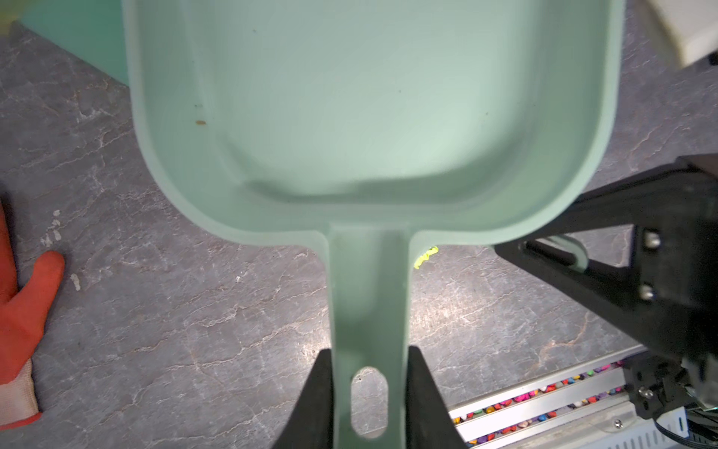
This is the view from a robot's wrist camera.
Prompt: The spot at x=594, y=333 or the spot at x=569, y=242: which one is nearer the camera?
1. the spot at x=569, y=242
2. the spot at x=594, y=333
Response: 1

Prompt: Distance between the spot at x=348, y=125 and the pale green plastic dustpan near x=368, y=97 please
Response: 0.013 m

Prompt: From the camera, how far is the pale green plastic dustpan near x=368, y=97?
1. 0.170 m
2. 0.288 m
3. 0.100 m
Response: 3

Prompt: How far away from the viewer does the spot at x=573, y=109 sit?
1. 0.305 m
2. 0.080 m
3. 0.156 m
Response: 2

